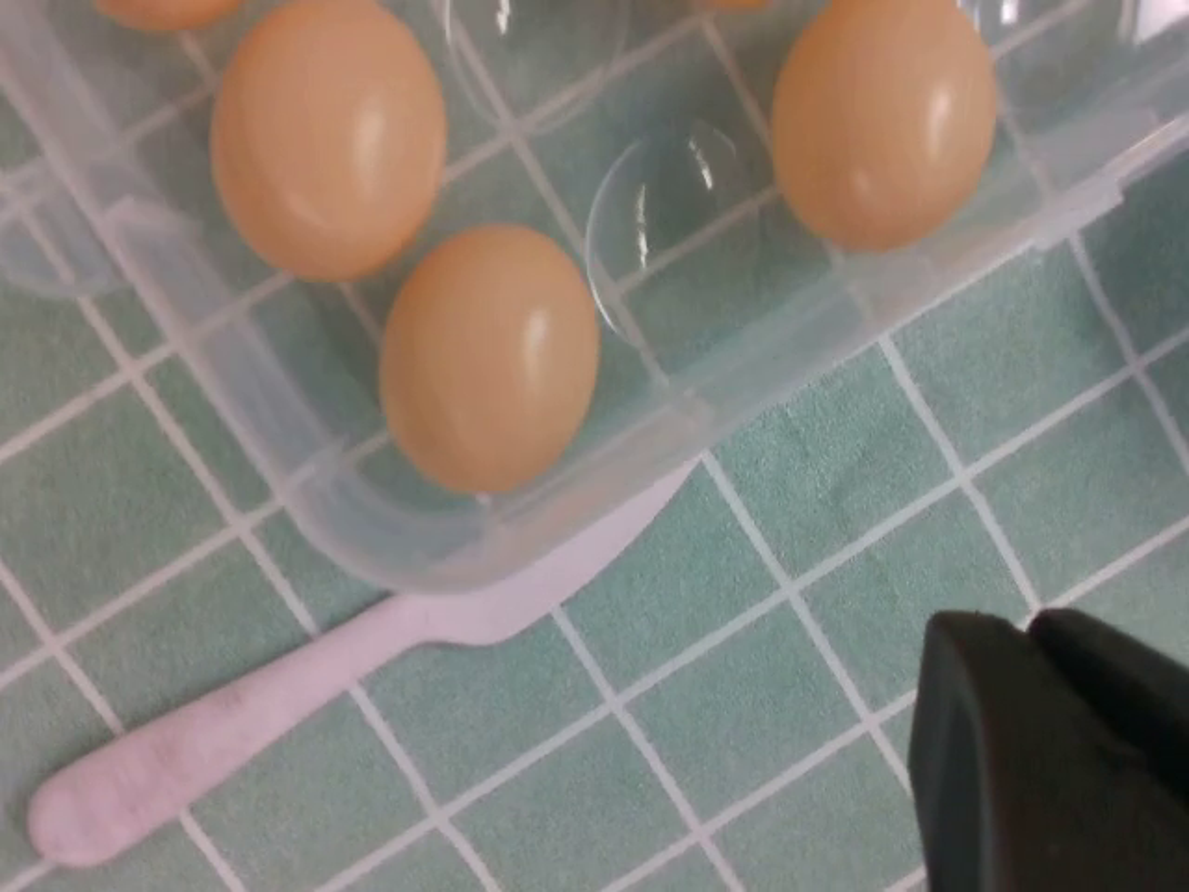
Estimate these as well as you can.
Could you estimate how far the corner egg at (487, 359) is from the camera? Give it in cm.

20.4

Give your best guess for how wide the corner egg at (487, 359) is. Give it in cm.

4.1

